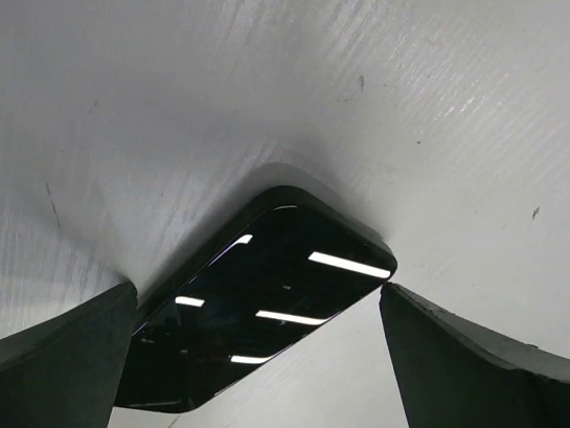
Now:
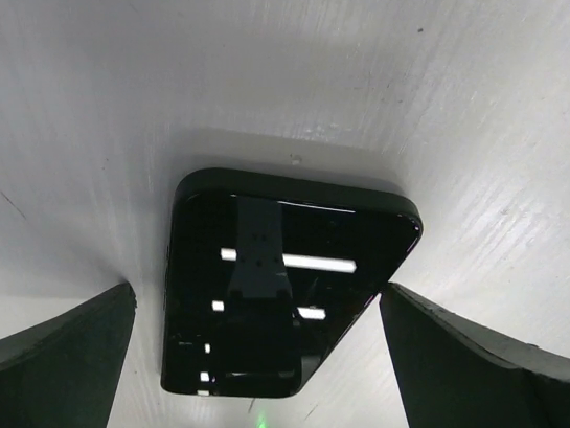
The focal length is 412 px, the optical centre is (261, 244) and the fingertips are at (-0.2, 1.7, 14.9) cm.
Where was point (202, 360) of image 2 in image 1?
[156, 363]
